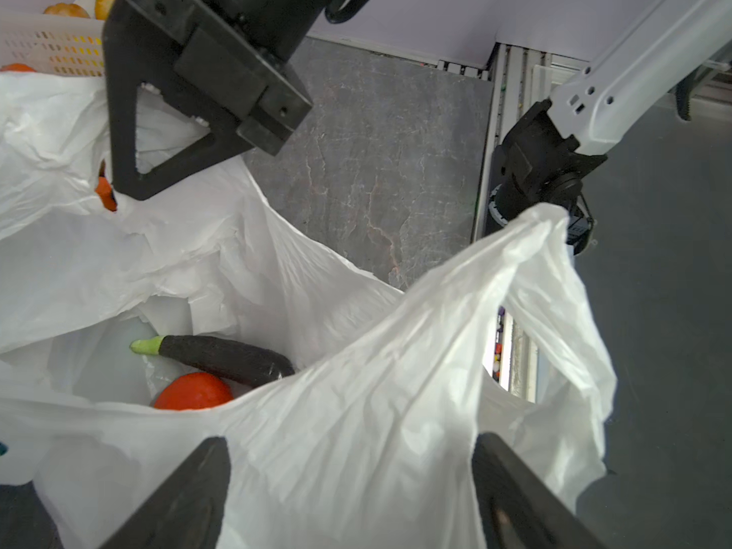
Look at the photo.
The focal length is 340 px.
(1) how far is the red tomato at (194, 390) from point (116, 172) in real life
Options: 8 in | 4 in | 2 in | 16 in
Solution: 8 in
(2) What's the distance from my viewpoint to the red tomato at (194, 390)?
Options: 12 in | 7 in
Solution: 12 in
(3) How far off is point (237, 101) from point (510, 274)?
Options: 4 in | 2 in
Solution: 4 in
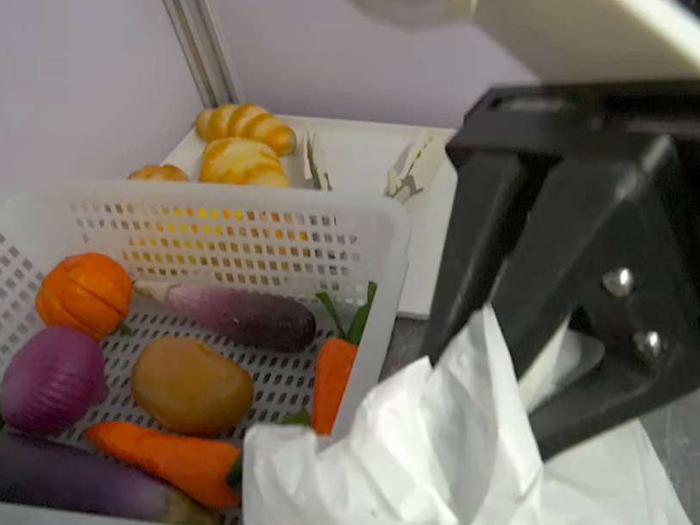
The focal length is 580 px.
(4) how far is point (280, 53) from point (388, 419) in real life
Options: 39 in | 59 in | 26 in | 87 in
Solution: 26 in
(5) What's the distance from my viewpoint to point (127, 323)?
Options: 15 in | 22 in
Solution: 22 in
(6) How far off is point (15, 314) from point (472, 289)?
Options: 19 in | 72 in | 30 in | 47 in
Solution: 19 in
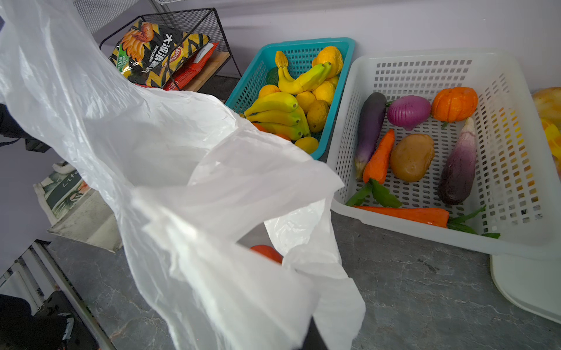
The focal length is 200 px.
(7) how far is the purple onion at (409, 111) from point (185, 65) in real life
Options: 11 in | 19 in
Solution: 19 in
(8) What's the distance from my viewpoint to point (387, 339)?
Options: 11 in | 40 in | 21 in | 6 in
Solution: 11 in
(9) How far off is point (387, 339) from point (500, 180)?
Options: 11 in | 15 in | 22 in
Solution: 11 in
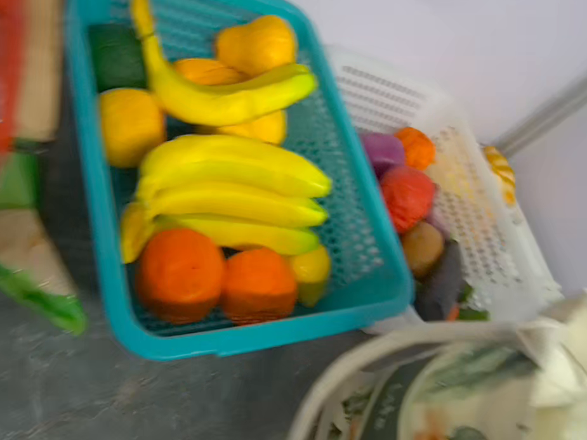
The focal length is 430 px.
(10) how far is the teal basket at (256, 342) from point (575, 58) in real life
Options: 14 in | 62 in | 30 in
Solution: 30 in
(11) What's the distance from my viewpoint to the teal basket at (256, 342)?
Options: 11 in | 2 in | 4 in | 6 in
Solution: 11 in
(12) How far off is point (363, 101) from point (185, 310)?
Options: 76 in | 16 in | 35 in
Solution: 16 in
